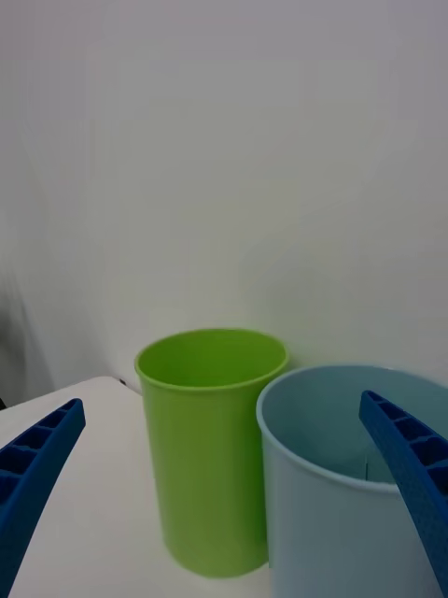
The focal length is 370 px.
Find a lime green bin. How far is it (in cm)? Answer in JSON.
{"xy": [205, 441], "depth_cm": 33.5}
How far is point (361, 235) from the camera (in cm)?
34.9
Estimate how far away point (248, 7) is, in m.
0.39
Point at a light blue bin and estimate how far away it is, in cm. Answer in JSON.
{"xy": [331, 511], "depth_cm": 21.7}
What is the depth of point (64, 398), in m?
0.77
